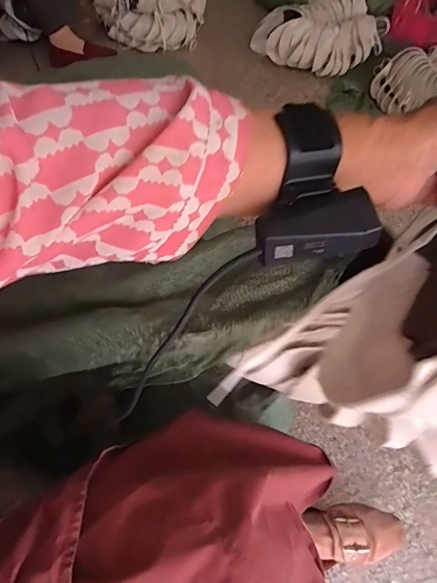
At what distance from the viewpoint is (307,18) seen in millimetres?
1418

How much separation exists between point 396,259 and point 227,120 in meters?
0.184

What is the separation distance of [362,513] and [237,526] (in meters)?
0.434

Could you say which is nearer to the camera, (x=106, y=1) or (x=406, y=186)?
(x=406, y=186)

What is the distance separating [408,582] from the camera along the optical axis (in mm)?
649

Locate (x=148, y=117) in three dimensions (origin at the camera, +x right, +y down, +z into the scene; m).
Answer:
(-0.036, -0.088, 0.205)

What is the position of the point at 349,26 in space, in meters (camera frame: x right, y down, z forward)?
(0.457, -0.926, 1.463)

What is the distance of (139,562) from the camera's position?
27.0cm

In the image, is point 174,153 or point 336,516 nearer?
point 174,153

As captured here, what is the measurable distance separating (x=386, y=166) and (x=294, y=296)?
0.447 ft

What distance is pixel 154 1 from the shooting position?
1378 mm

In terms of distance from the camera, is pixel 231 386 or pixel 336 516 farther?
pixel 336 516

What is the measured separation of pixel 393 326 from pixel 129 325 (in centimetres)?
24.6

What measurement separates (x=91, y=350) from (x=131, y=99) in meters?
0.290

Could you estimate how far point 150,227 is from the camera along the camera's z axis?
0.734ft

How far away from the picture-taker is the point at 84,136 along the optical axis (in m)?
0.189

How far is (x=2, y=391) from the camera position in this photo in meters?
0.551

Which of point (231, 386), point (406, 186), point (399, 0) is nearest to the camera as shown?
point (406, 186)

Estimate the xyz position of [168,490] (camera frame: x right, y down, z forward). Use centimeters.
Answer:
(-4.2, 16.7, 32.6)

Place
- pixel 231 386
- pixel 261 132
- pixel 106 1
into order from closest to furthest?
pixel 261 132
pixel 231 386
pixel 106 1

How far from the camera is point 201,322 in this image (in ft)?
1.193

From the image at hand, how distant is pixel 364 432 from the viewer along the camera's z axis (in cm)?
78.3

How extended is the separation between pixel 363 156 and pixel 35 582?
1.162 feet
